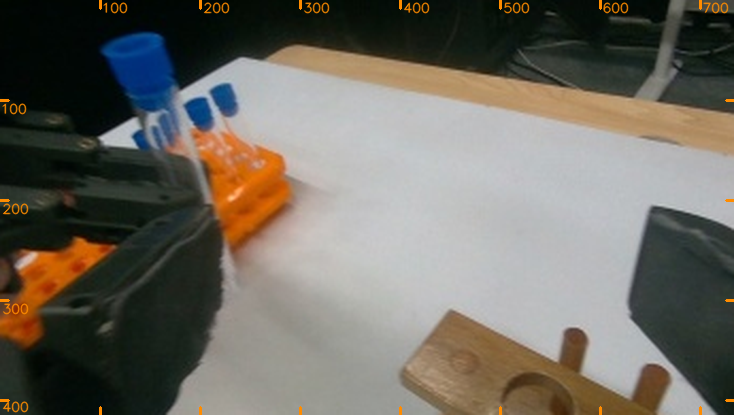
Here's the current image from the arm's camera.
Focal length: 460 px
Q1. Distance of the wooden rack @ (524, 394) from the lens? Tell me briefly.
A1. 6.3 inches from the camera.

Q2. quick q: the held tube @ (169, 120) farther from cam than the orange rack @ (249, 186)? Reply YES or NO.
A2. NO

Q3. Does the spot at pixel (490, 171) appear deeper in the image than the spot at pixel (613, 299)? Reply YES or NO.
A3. YES

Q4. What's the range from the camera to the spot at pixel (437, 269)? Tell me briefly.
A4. 12.4 inches from the camera.

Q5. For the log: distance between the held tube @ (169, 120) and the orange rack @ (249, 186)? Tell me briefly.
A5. Close to 8.2 inches.

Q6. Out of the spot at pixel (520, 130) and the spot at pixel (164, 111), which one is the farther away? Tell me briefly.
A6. My answer is the spot at pixel (520, 130).

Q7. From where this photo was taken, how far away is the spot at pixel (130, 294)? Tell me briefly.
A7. I'd estimate 2.4 inches.

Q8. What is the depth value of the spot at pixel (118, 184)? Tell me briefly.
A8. The depth is 6.3 inches.

